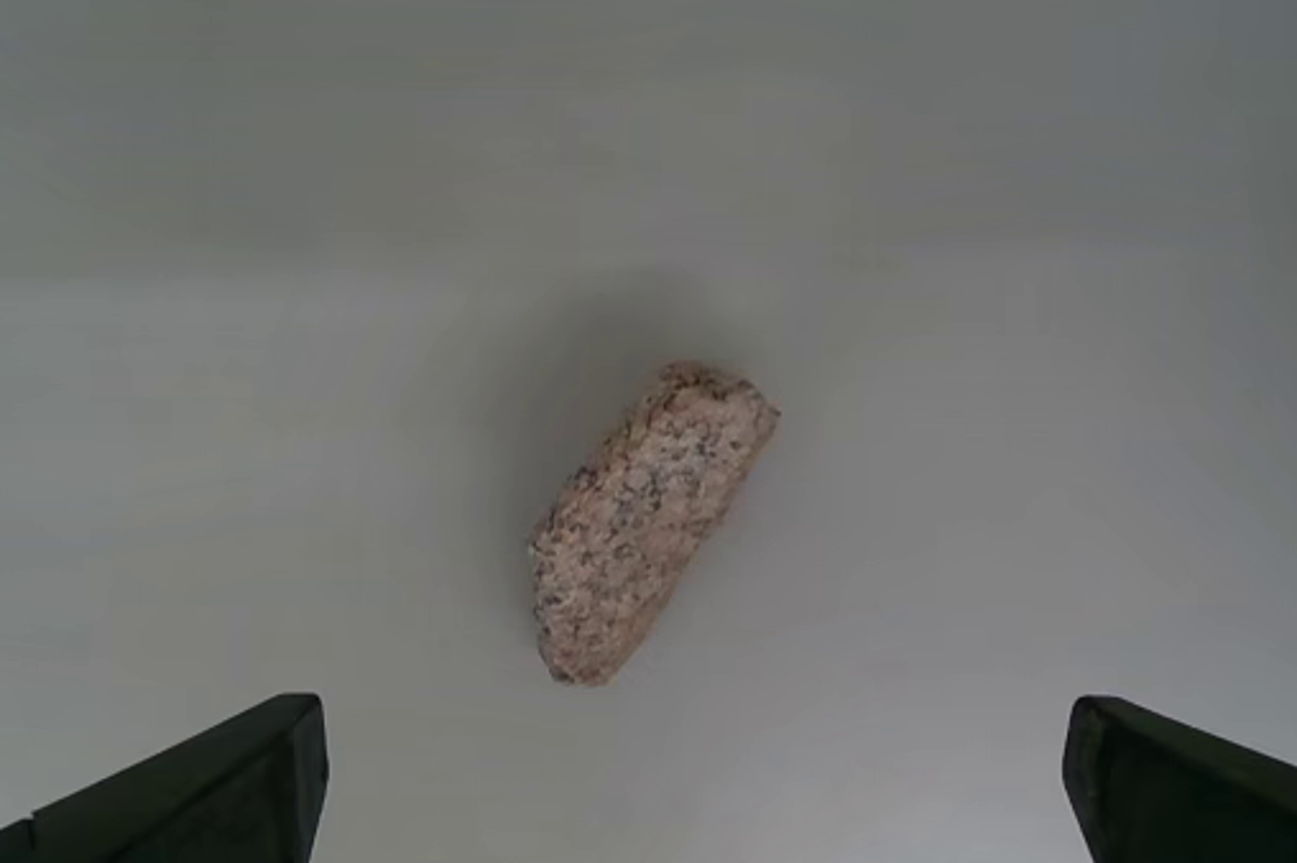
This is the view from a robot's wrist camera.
longest dimension the rock near x=634, y=514
Give it in inches. Answer: ~2.4 inches
Estimate the distance between the camera and the rock near x=634, y=514. Give it in inches. Answer: ~6.8 inches
